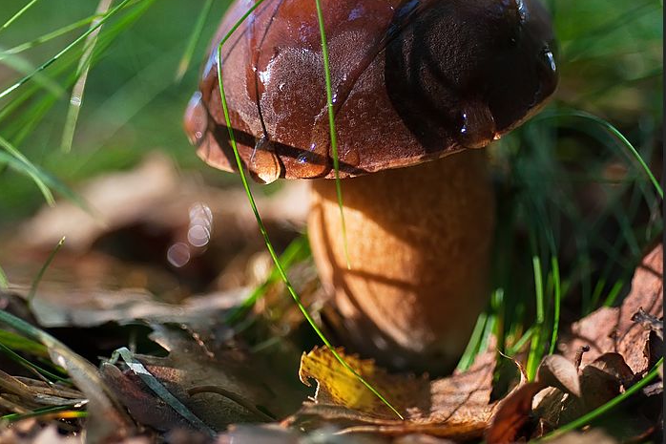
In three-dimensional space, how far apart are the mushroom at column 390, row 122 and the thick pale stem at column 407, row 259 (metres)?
0.048 metres
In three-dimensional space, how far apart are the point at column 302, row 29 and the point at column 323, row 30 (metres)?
0.008 metres
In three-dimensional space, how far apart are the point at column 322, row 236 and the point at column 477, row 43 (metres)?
0.065 metres
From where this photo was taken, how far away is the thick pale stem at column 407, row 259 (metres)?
0.226 metres
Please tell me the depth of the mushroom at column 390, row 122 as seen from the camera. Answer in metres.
0.190 metres
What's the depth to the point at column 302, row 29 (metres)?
0.196 metres
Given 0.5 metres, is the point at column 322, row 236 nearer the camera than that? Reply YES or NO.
YES
